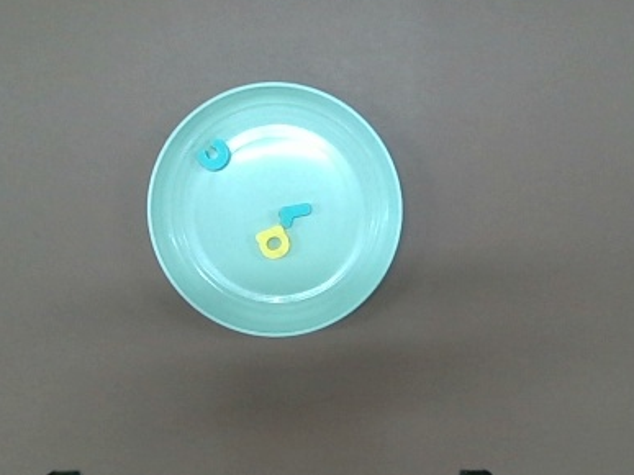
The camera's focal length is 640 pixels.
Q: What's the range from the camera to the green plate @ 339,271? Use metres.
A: ~0.515 metres.
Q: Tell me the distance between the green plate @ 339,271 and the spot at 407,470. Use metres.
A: ~0.185 metres.
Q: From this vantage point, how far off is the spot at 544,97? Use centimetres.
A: ~50.7 centimetres.
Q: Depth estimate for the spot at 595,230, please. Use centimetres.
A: ~51.8 centimetres.
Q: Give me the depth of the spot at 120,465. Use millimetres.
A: ~542 millimetres.
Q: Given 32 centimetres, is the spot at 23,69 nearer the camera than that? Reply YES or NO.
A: NO.
